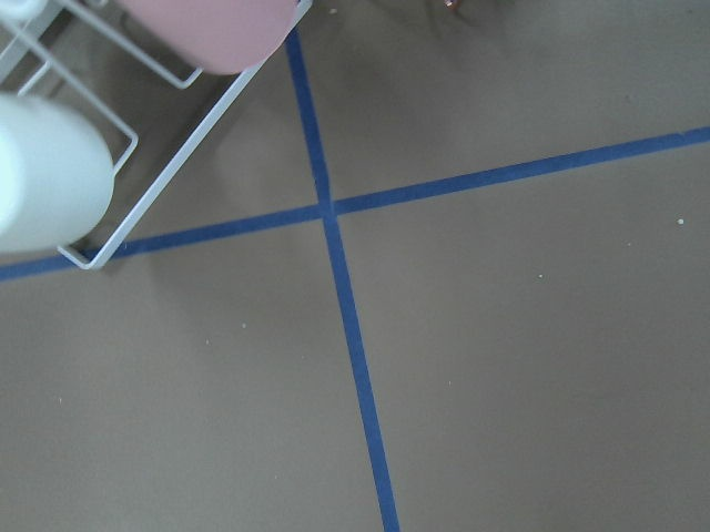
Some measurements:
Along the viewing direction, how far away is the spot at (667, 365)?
Looks like 33.6 centimetres.
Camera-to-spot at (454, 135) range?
I'd say 33.1 centimetres.
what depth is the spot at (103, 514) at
The depth is 33.0 centimetres.
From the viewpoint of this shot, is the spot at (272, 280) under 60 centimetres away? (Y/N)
Y
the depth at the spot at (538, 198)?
Depth: 33.3 centimetres.
